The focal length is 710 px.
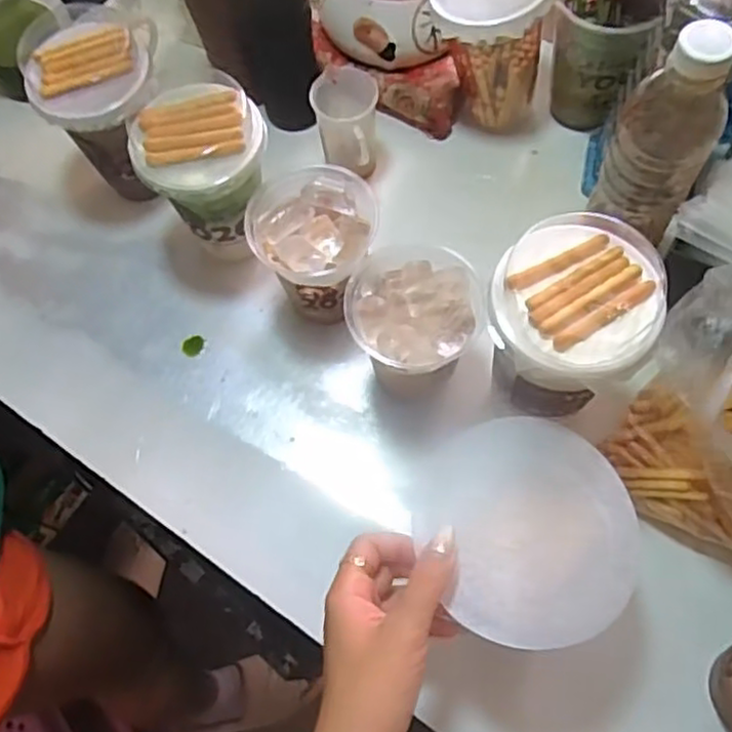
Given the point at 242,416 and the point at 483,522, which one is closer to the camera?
the point at 483,522

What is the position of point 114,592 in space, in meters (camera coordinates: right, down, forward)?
(-0.256, 0.230, 0.718)

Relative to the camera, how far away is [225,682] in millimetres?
1103

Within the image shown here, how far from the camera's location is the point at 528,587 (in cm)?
36.9

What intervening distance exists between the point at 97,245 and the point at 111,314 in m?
0.070

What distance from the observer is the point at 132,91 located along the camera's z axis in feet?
1.690

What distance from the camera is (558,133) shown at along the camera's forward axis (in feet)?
2.001

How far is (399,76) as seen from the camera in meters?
0.607

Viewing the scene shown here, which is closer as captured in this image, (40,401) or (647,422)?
(647,422)

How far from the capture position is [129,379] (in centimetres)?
54.4

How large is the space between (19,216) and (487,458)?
1.517 ft

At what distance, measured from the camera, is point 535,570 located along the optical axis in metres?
0.374

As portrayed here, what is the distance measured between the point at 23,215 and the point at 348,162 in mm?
286

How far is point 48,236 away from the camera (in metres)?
0.602

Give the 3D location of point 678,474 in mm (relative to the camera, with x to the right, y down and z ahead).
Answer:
(198, 69, 447)

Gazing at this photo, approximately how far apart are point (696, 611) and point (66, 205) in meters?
0.583

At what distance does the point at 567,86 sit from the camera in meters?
0.586

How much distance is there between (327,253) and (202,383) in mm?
145

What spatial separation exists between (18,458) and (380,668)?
39.80 inches

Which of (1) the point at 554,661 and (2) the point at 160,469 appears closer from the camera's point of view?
(1) the point at 554,661

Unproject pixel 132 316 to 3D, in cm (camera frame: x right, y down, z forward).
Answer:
(-18.9, -4.0, 57.1)

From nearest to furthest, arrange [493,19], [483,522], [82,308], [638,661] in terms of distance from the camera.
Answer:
[483,522], [638,661], [493,19], [82,308]

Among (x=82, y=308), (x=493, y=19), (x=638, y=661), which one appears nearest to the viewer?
(x=638, y=661)
